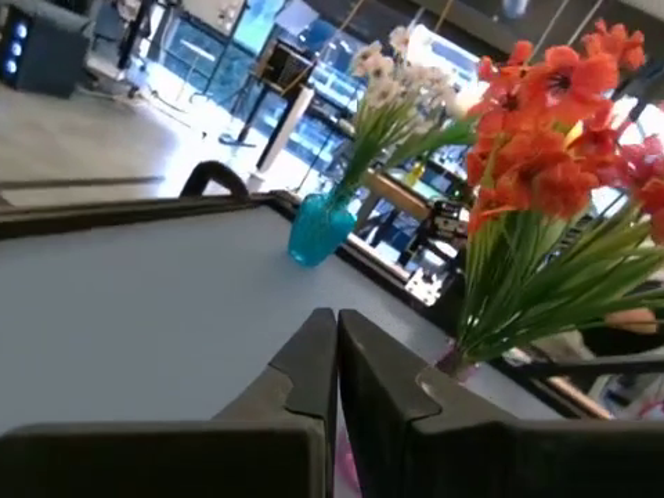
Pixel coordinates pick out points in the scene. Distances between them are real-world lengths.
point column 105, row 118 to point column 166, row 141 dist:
0.493 m.
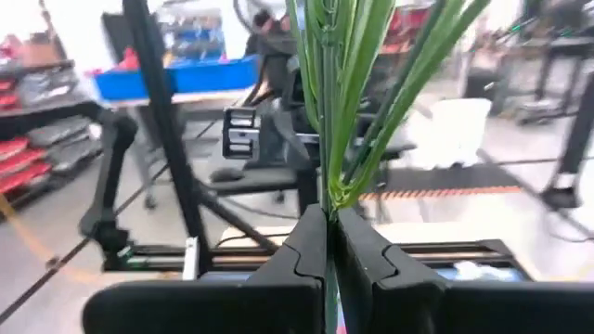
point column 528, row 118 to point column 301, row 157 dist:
4.451 m.
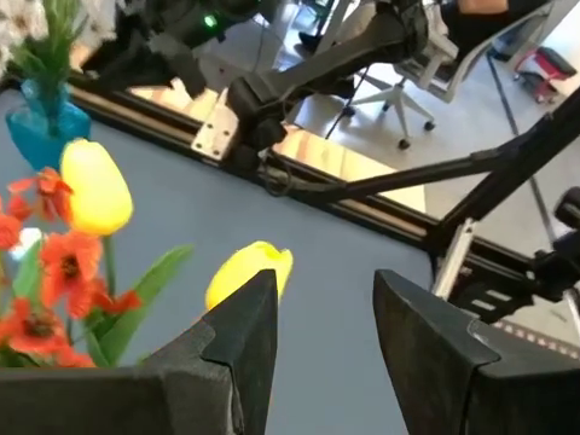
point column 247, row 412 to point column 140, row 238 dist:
0.489 m.
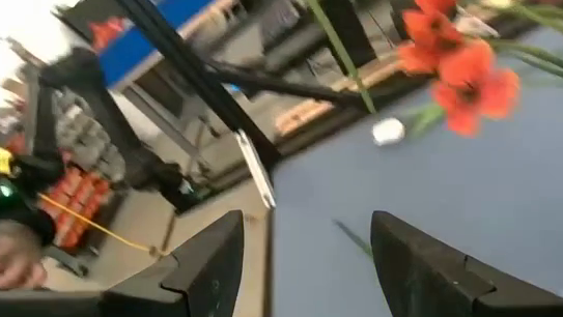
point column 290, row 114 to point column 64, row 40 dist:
3.654 m.
